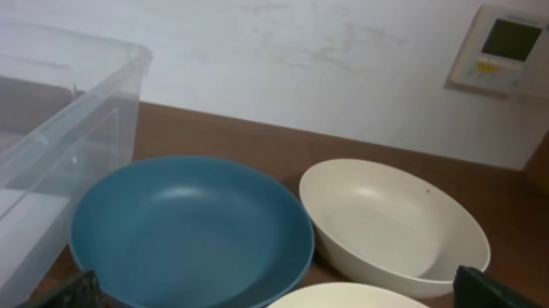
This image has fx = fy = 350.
Pixel (344, 221) sits 42.1 centimeters from the camera.
Measured from the camera, pixel (339, 64) is 59.1 centimeters away.
Pixel (253, 158) is more remote from the camera than pixel (186, 162) by 13.5 centimeters.
The distance of pixel (253, 158) from pixel (500, 215) is about 38.4 centimeters.
The range from the camera to pixel (281, 246) is 33.7 centimeters.
Seen from the camera, pixel (48, 204) lies at a depth of 24.4 centimeters.
The camera sees pixel (500, 215) at a depth of 53.0 centimeters.
A string stretched from pixel (344, 221) to pixel (186, 162) would measure 19.7 centimeters.
